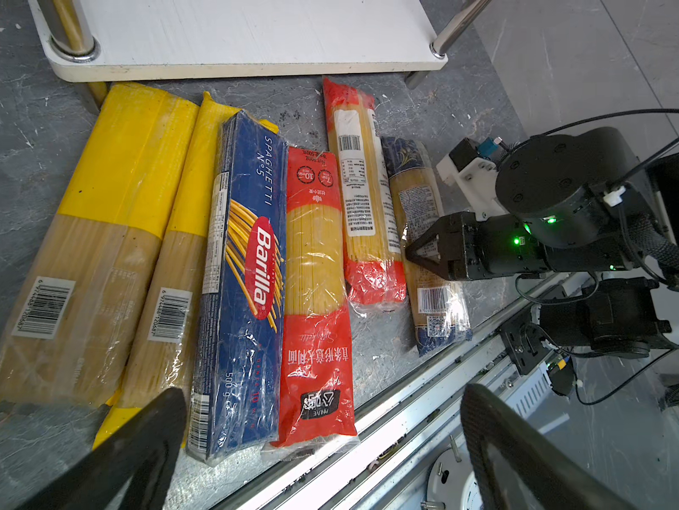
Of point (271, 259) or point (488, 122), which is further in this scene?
point (488, 122)

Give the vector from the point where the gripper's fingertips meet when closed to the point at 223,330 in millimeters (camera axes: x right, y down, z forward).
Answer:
(-82, 6, 118)

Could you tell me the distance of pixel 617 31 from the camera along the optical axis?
1.804 ft

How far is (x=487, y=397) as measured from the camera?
87 mm

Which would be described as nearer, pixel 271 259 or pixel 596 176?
pixel 596 176

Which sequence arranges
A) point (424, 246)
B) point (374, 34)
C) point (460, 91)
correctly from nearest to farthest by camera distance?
point (424, 246) → point (374, 34) → point (460, 91)

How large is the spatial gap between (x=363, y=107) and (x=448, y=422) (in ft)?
1.272

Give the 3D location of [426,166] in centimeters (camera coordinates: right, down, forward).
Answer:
(11.6, -11.2, 38.7)

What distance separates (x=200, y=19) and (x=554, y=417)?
2.167 ft

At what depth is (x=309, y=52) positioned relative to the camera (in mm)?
319

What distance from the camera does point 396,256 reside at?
0.352 m

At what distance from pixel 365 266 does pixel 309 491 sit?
0.208 metres

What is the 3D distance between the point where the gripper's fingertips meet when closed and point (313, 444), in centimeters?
20.4

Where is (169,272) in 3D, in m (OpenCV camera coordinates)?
(-0.141, 0.013, 0.228)

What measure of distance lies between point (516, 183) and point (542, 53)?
65.3 centimetres

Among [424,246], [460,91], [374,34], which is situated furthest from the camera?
[460,91]

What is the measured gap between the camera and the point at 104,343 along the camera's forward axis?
0.643 ft

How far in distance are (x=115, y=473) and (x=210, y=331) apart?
6.24 inches

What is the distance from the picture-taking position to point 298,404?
252 millimetres

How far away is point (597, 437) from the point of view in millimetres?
484

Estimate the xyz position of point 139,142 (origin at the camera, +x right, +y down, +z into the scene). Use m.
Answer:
(-0.180, -0.095, 0.243)

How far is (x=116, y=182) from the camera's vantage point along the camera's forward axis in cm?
22.6

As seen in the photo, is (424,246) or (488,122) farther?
(488,122)

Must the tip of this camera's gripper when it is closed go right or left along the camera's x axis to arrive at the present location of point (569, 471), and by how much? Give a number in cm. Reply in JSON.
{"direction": "right", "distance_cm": 5.3}

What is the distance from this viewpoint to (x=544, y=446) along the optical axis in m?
0.070

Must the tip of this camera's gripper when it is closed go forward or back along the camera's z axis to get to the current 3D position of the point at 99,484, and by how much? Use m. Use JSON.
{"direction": "back", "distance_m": 0.036}

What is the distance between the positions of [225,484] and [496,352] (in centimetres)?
37.7
